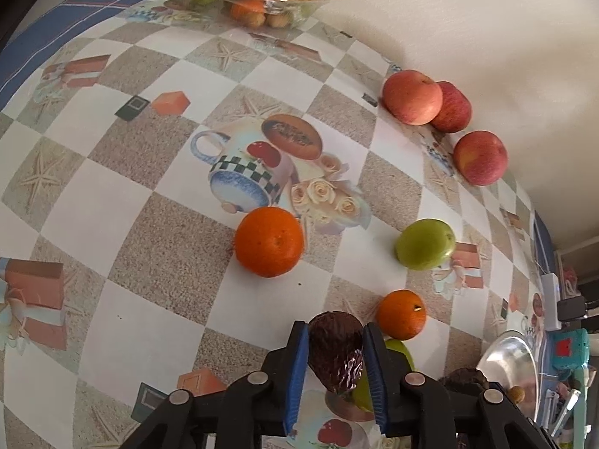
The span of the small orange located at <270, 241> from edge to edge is 1.5 inches.
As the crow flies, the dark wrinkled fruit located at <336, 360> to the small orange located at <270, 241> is 2.7 inches.
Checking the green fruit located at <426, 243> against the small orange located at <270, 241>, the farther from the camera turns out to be the green fruit.
